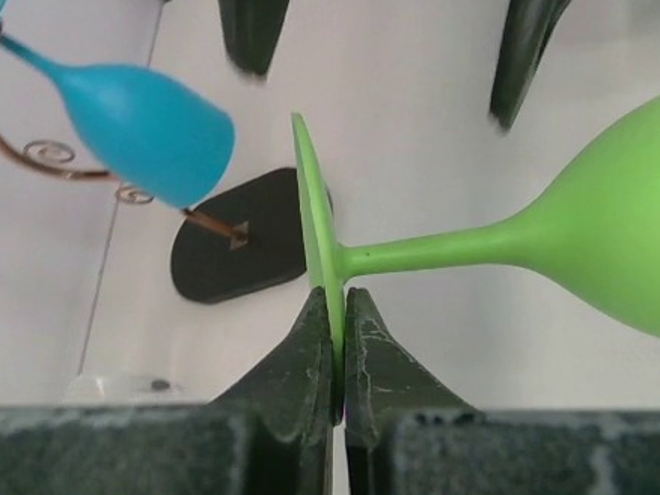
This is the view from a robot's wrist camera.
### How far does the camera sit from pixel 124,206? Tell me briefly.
About 81.4 centimetres from the camera.

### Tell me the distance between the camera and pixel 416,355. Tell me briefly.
47.4 centimetres, roughly.

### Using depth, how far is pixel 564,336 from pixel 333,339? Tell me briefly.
Approximately 34.3 centimetres.

